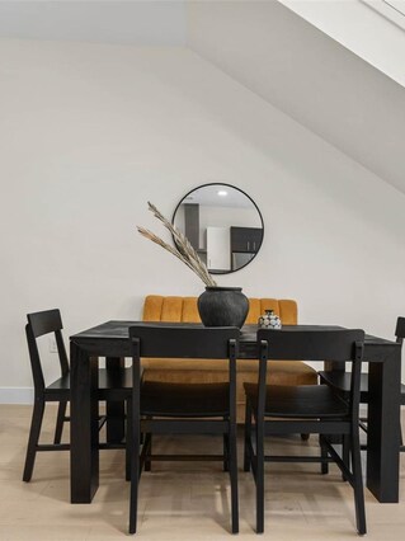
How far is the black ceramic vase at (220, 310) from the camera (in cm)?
219.3
